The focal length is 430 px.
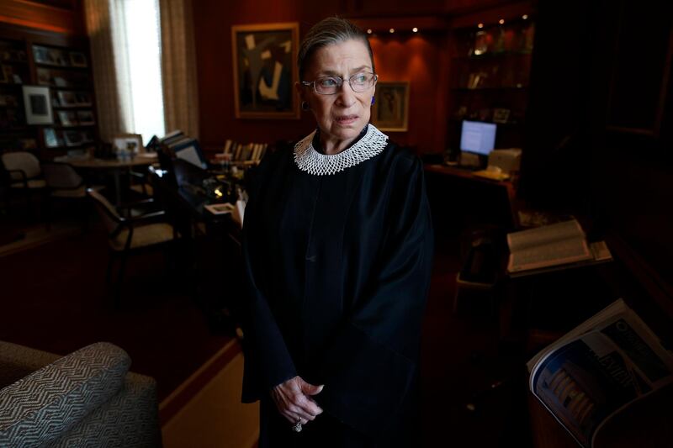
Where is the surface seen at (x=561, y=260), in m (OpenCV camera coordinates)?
(0.77, 0.13, 1.45)

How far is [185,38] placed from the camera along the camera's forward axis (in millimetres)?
6680

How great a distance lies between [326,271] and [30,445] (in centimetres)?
83

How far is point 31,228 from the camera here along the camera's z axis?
5398 millimetres

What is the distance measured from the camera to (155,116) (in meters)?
7.73

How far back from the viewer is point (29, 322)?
3.05 metres

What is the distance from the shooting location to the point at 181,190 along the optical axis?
10.3 ft

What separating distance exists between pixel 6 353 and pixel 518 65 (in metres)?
4.70

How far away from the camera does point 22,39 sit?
6.59 meters

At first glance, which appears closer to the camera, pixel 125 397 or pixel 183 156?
pixel 125 397

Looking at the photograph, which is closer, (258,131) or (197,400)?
(197,400)

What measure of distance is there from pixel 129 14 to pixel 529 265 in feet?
27.1

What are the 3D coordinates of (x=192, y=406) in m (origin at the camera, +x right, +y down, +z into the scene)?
(-0.74, 0.94, 2.18)

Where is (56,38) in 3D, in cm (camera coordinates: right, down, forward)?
(-468, -311, 711)

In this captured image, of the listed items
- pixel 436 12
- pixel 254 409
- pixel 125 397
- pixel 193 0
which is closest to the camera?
pixel 125 397

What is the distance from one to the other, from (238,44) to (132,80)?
2591 mm

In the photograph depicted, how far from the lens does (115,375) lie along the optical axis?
1.24 metres

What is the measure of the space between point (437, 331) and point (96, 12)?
8.10 m

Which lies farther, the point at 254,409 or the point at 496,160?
the point at 496,160

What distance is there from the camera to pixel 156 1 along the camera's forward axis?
6.92m

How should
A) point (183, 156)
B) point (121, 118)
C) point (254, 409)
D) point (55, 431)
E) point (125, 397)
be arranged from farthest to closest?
1. point (121, 118)
2. point (183, 156)
3. point (254, 409)
4. point (125, 397)
5. point (55, 431)

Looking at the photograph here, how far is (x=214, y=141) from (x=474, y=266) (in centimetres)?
524

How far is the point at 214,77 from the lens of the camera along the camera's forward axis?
6.75m
